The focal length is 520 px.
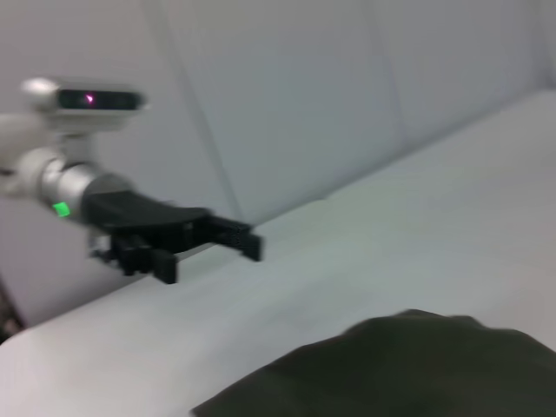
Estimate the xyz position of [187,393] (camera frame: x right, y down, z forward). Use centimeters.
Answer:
(-9.8, 18.7, 53.9)

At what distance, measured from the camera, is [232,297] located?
70.8 centimetres

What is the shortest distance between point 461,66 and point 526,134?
0.208 meters

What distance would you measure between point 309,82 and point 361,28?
5.60 inches

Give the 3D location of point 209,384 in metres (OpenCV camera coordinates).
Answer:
(-0.075, 0.178, 0.542)

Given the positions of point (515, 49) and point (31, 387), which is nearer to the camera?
point (31, 387)

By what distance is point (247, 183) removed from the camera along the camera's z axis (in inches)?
37.07

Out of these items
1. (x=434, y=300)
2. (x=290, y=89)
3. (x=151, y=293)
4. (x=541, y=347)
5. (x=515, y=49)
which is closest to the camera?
(x=541, y=347)

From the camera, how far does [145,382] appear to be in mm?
582

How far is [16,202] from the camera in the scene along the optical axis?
79.9 centimetres

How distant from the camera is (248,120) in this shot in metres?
0.916

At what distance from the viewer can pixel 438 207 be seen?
78.4 centimetres

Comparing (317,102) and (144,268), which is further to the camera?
(317,102)

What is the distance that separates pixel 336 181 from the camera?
1.015m

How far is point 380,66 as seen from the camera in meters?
0.998

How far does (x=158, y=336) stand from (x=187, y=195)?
299 millimetres

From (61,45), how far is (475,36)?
77.9 cm

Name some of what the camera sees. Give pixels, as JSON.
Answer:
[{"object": "shirt", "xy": [408, 365]}]
